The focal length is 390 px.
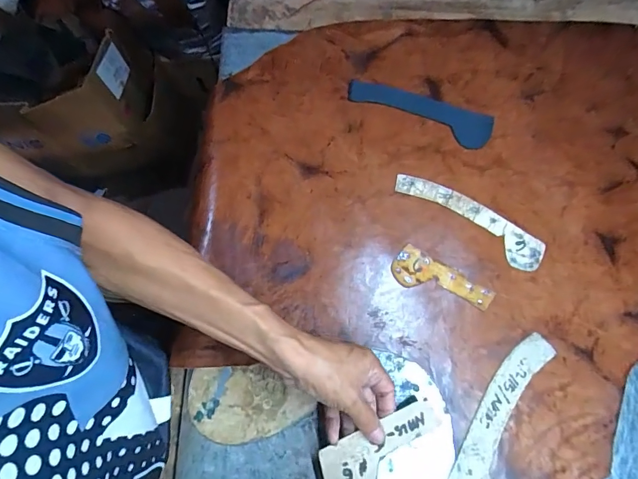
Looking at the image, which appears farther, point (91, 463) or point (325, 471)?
point (325, 471)

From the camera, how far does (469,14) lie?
617 millimetres

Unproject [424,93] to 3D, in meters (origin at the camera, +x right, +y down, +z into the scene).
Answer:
(0.153, -0.211, 0.566)

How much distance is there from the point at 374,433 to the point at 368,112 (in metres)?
0.412

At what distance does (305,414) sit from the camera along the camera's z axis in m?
0.419

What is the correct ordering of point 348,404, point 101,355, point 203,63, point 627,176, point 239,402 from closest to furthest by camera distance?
point 101,355
point 348,404
point 239,402
point 627,176
point 203,63

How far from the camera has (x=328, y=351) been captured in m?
0.363

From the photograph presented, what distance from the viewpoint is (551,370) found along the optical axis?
433 mm

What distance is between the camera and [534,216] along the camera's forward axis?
50.2 cm

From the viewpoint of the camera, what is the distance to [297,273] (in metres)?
0.472

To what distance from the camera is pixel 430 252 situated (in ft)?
1.590

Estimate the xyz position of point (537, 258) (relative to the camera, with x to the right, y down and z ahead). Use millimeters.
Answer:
(265, 23, 473)

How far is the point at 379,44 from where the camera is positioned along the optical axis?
0.593 m

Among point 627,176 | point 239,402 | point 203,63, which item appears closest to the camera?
point 239,402

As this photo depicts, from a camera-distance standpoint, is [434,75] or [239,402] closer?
[239,402]

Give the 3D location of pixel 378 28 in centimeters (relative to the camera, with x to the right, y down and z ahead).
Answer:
(9.2, -32.6, 60.4)

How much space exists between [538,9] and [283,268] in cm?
58.0

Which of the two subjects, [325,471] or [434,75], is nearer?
[325,471]

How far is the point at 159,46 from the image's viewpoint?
1361 millimetres

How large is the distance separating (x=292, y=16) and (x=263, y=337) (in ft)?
1.723

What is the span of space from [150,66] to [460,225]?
1.376 m

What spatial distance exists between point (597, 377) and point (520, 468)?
133 millimetres

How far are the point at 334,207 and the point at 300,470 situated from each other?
30.0 cm
